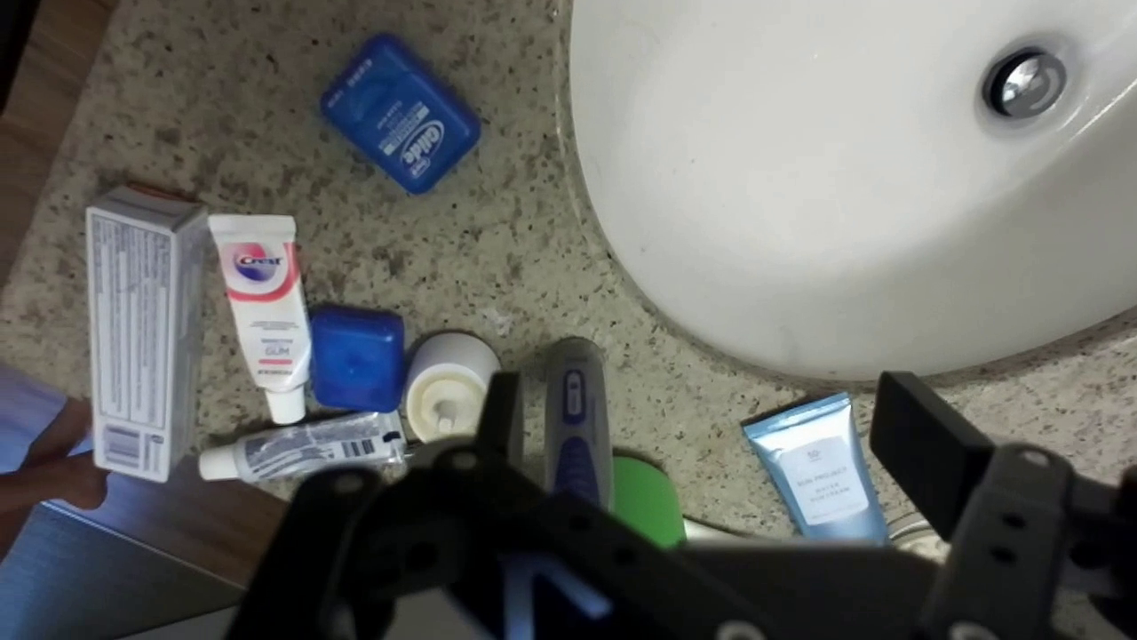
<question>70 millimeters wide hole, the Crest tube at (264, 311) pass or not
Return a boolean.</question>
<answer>true</answer>
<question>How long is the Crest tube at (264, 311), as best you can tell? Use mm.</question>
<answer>101</answer>
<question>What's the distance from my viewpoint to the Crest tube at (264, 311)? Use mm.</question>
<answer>300</answer>
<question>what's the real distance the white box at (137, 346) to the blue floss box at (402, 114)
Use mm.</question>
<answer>157</answer>
